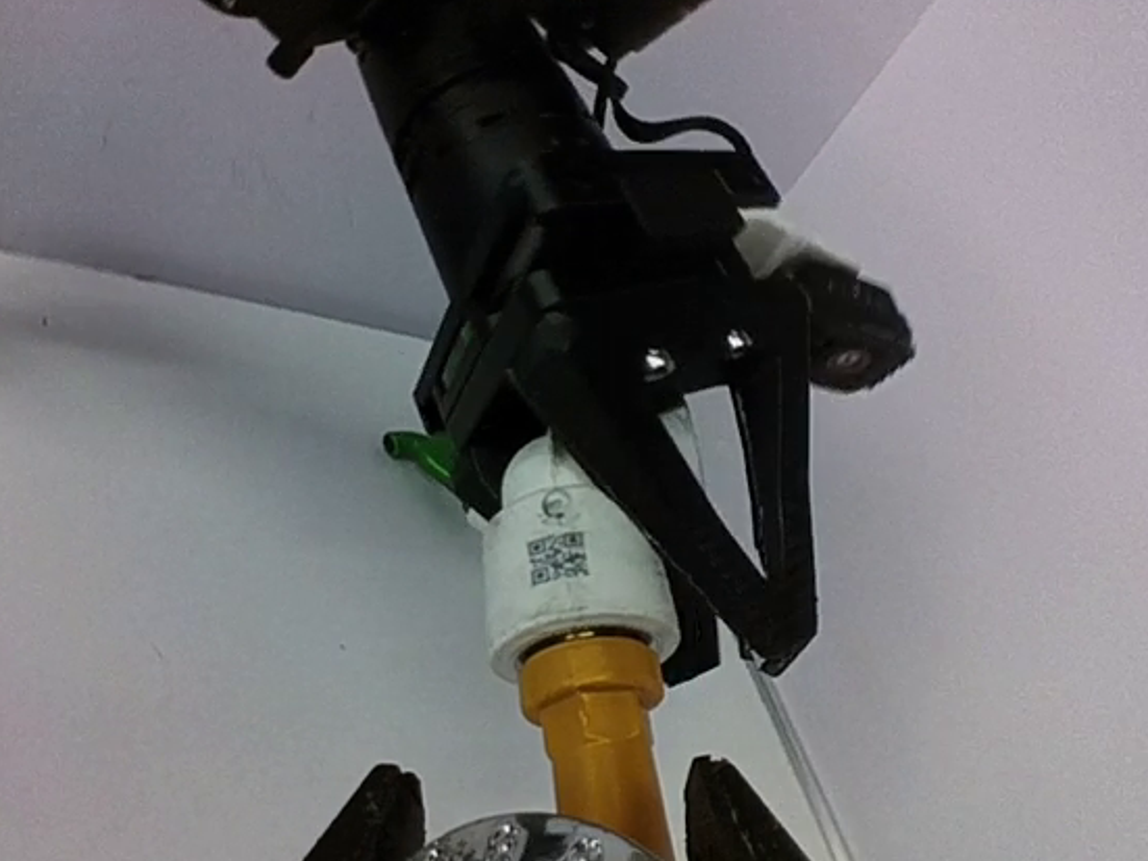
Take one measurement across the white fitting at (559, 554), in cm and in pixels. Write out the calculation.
Actual size ≈ 3.2 cm
Endpoints: (483, 565), (646, 542)
Size in the image = √((646 − 483)² + (565 − 542)²) = 165 px
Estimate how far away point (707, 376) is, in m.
0.142
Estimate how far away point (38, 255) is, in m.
0.518
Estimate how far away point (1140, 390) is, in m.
0.408
